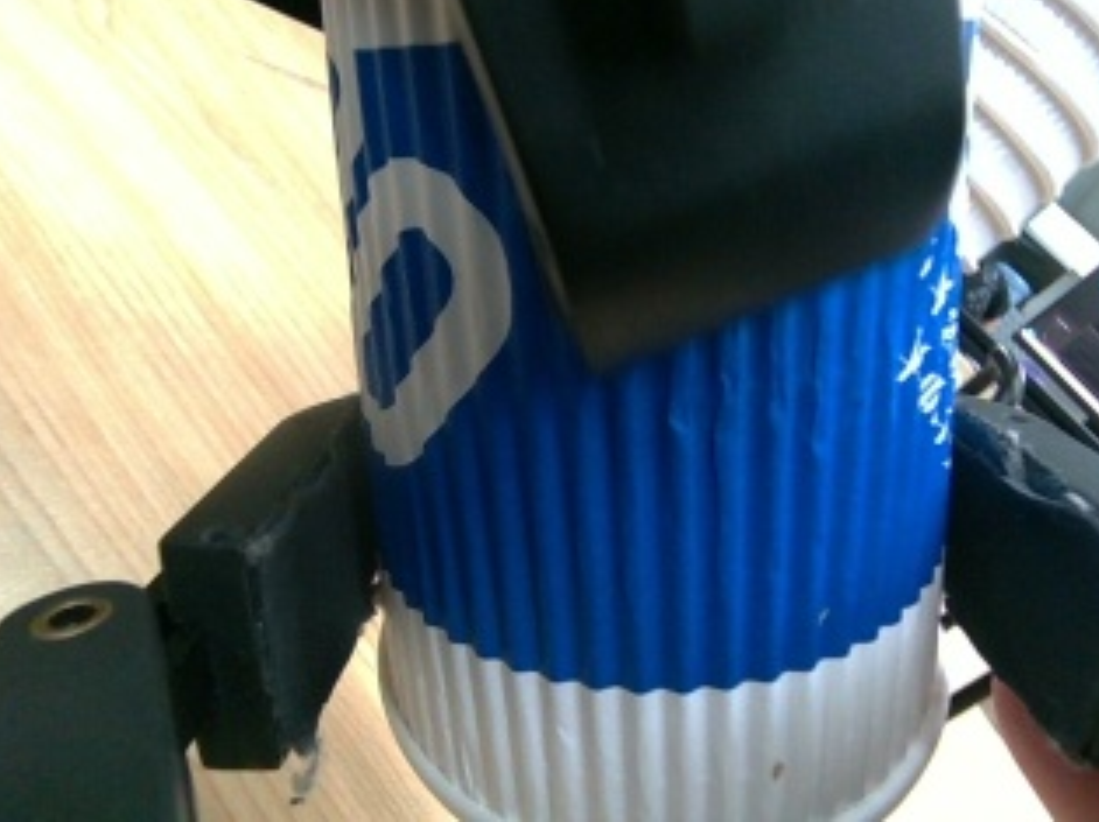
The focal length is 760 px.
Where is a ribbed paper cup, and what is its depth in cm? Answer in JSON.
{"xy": [659, 522], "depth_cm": 6.3}
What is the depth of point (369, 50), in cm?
6.1
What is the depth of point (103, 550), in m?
0.137
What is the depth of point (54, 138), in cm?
21.0
